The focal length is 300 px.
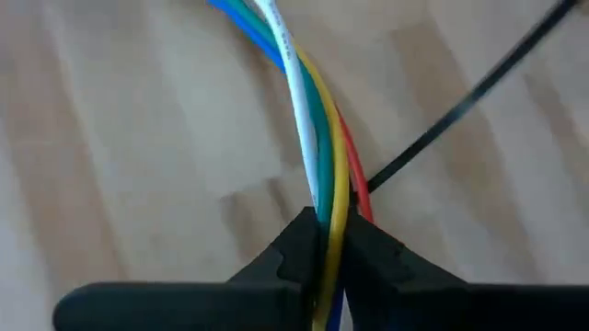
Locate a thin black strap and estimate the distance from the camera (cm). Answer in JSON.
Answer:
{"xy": [460, 109], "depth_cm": 15.3}

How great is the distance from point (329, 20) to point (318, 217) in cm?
11.1

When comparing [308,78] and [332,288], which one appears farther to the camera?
[308,78]

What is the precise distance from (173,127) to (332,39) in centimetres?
8.9

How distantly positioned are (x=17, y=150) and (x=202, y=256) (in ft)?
0.30

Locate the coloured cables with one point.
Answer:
(312, 165)

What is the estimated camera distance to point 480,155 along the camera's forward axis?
5.93 inches

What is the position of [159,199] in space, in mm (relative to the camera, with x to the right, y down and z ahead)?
(-60, 14, 131)

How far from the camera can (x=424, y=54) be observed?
0.509 ft

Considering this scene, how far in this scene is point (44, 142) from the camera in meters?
0.13

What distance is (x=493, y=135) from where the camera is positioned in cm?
15.3

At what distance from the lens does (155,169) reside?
0.13 m

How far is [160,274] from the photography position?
4.98 inches

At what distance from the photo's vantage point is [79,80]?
0.441 ft

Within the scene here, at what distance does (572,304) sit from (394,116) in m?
0.12

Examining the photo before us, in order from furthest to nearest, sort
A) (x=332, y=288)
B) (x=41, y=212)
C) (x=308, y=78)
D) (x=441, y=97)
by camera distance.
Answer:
1. (x=441, y=97)
2. (x=41, y=212)
3. (x=308, y=78)
4. (x=332, y=288)

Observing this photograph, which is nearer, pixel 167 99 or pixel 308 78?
pixel 308 78

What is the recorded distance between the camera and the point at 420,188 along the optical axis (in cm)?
14.5

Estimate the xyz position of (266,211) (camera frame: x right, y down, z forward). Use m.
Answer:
(-0.014, 0.020, 0.135)
